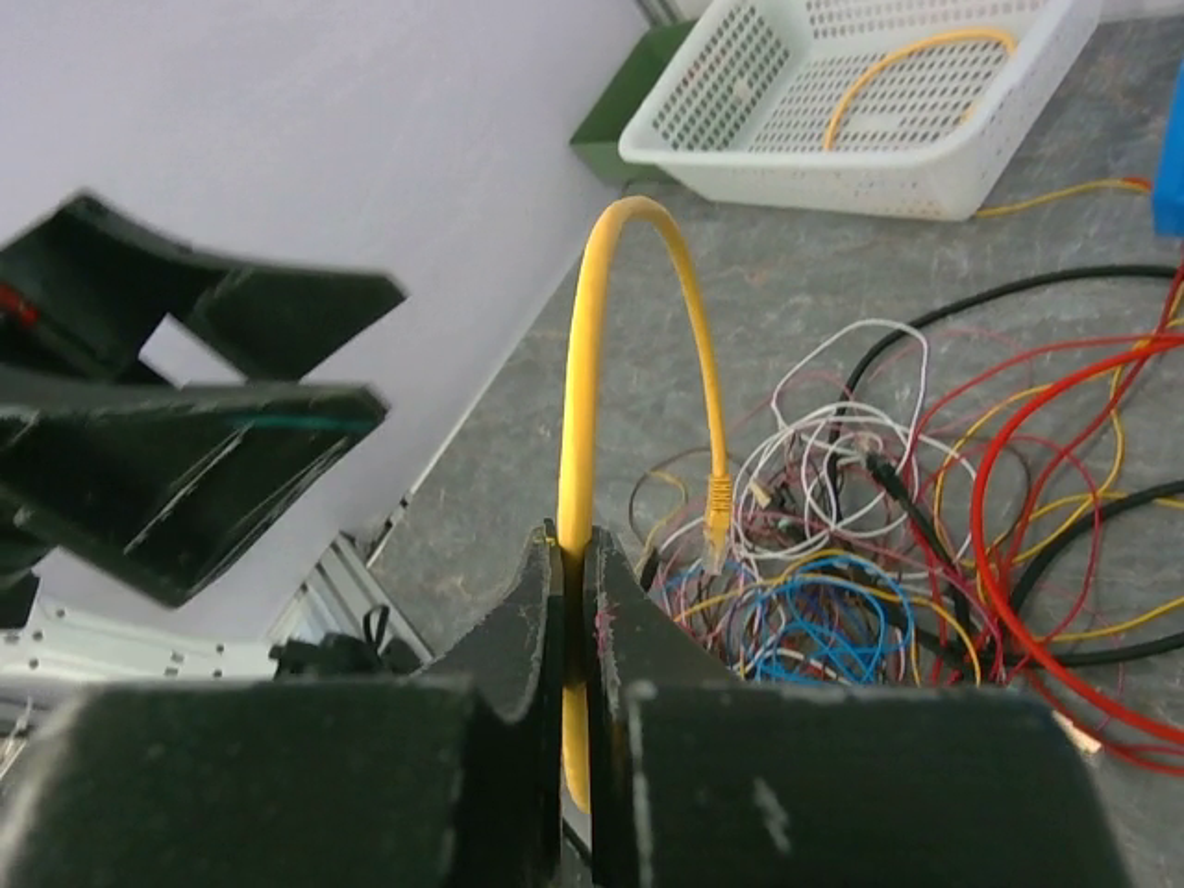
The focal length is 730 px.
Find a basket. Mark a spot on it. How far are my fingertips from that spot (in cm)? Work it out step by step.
Where the fingertips would meet: at (579, 546), depth ≈ 14.9 cm
Basket: at (733, 121), depth ≈ 71.7 cm
Ahead = object depth - fingertip depth = 71.7 - 14.9 = 56.8 cm
Right of the fingertips ≈ 14.7 cm
Down from the fingertips ≈ -34.4 cm
Distance = √(ahead² + right² + down²) = √(56.8² + 14.7² + (-34.4)²) = 68.0 cm
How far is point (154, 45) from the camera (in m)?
0.609
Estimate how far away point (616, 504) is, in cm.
60.4
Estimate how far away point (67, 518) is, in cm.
19.5
